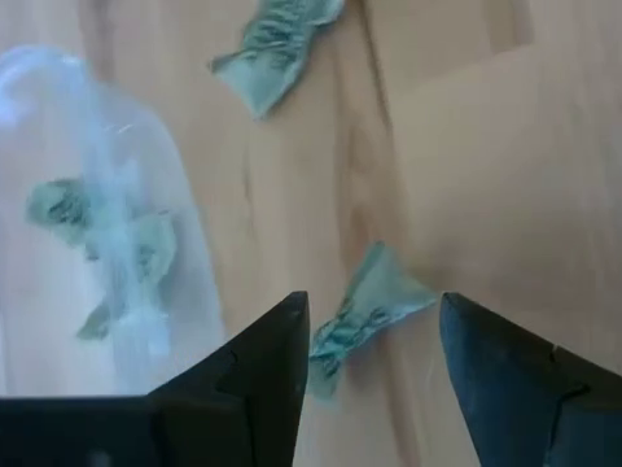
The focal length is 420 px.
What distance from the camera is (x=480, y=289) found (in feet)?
0.368

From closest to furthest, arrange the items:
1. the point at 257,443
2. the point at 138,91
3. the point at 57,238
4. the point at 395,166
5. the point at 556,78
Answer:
the point at 257,443, the point at 556,78, the point at 395,166, the point at 138,91, the point at 57,238

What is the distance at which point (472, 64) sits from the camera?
116 millimetres

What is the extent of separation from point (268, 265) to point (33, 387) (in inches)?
6.07

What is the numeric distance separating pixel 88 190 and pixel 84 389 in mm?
89

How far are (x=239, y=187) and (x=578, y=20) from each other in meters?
0.115

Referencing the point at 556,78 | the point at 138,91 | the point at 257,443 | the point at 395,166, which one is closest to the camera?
the point at 257,443

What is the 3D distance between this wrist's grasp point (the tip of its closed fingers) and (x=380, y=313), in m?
0.005

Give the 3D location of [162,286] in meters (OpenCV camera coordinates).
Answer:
(-0.057, 0.020, 0.166)

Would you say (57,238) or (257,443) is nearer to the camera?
(257,443)

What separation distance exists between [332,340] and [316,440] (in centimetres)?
4.1

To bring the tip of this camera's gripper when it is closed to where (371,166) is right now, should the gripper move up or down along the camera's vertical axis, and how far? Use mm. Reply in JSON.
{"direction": "up", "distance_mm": 41}

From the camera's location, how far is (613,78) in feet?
0.323

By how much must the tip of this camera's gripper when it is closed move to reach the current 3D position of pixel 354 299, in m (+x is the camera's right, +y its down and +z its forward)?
(-0.005, -0.002, 0.006)

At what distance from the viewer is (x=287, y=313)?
0.299 feet

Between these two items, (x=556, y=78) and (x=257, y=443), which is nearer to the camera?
(x=257, y=443)

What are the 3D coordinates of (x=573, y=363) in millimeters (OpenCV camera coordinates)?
(43, 21, 65)

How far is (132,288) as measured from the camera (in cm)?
17.2

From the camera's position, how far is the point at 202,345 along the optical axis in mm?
160

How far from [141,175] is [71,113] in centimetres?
6.2

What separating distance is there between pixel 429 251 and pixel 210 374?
0.076 metres

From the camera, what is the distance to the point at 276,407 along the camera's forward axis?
0.239 ft

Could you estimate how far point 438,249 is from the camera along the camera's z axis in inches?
4.66

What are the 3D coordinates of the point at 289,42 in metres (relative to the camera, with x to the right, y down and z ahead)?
(-0.007, -0.063, 0.140)

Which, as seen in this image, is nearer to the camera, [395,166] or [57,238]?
[395,166]

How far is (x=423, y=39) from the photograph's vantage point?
0.405 feet

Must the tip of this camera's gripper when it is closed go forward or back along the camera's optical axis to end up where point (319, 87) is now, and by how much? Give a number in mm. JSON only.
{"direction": "forward", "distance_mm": 32}
